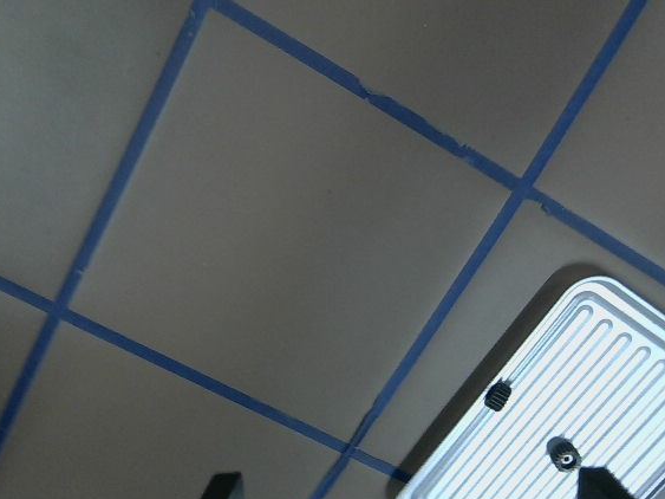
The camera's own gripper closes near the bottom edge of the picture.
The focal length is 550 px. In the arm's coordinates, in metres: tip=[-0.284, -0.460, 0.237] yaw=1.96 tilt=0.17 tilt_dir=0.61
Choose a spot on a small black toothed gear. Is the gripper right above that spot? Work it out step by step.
Small black toothed gear: at (499, 393)
Going straight down, the gripper lands at: (371, 280)
Offset right in the image ≈ 0.093 m
Offset up in the image ≈ -0.087 m
Image right, in the arm's axes = (cos(yaw), sin(yaw)) = (cos(1.96), sin(1.96)) = (-0.379, 0.925)
Image up, in the arm's axes = (-sin(yaw), cos(yaw)) = (-0.925, -0.379)
Move = offset right · image right + offset up · image up = 0.093 · (-0.379, 0.925) + (-0.087) · (-0.925, -0.379) = (0.045, 0.119) m
New position = tip + move = (-0.284, -0.460) + (0.045, 0.119) = (-0.239, -0.341) m
Length of the move = √(0.045² + 0.119²) = 0.127 m
Lined up (within 0.02 m)? 0.127 ≥ 0.02, so no
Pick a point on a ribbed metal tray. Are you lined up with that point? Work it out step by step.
Ribbed metal tray: at (608, 377)
Going straight down, the gripper lands at: (371, 280)
Offset right in the image ≈ 0.180 m
Offset up in the image ≈ -0.081 m
Image right, in the arm's axes = (cos(yaw), sin(yaw)) = (cos(1.96), sin(1.96)) = (-0.379, 0.925)
Image up, in the arm's axes = (-sin(yaw), cos(yaw)) = (-0.925, -0.379)
Move = offset right · image right + offset up · image up = 0.180 · (-0.379, 0.925) + (-0.081) · (-0.925, -0.379) = (0.007, 0.197) m
New position = tip + move = (-0.284, -0.460) + (0.007, 0.197) = (-0.277, -0.263) m
Length of the move = √(0.007² + 0.197²) = 0.197 m
Lined up (within 0.02 m)? 0.197 ≥ 0.02, so no
